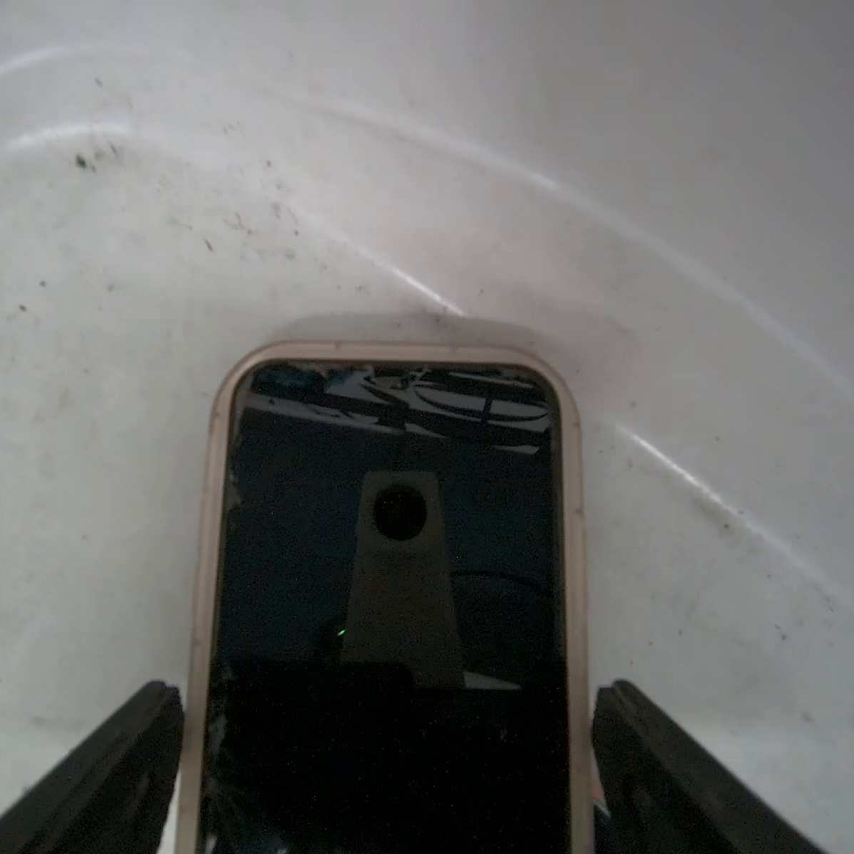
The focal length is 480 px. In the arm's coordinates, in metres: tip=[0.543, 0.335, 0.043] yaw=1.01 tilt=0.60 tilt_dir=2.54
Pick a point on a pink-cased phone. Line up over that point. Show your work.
Pink-cased phone: pixel (388, 554)
Spot straight below the gripper: (411, 701)
Error right in the picture ~ -0.005 m
Error up in the picture ~ 0.027 m
Picture right, in the arm's axes = (cos(yaw), sin(yaw)) = (cos(1.01), sin(1.01)) = (0.532, 0.847)
Picture up, in the arm's axes = (-sin(yaw), cos(yaw)) = (-0.847, 0.532)
Move = error right * picture right + error up * picture up = -0.005 * (0.532, 0.847) + 0.027 * (-0.847, 0.532) = (-0.026, 0.010) m
Target = tip + move = (0.543, 0.335) + (-0.026, 0.010) = (0.517, 0.345) m
Distance to move = sqrt((-0.026)**2 + 0.010**2) = 0.028 m
Lined up to begin with (within 0.02 m)? 0.028 >= 0.02, so no
